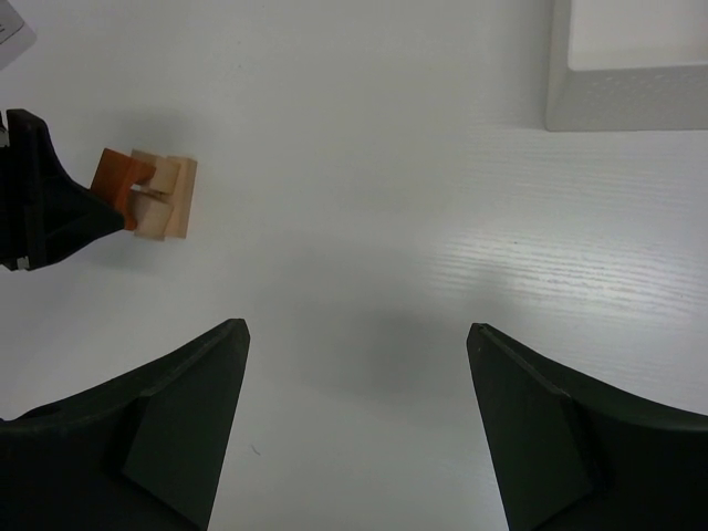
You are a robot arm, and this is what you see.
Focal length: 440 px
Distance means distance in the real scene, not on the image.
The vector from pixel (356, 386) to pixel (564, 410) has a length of 29.6 cm.
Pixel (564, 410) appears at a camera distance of 7.9 cm.
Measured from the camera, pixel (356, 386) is 36.3 cm away.
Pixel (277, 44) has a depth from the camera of 39.1 cm.
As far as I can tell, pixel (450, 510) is 34.0 cm from the camera.
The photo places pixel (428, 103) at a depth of 35.2 cm.
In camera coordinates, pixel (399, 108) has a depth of 35.8 cm.
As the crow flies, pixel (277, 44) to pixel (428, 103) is 15.3 cm.
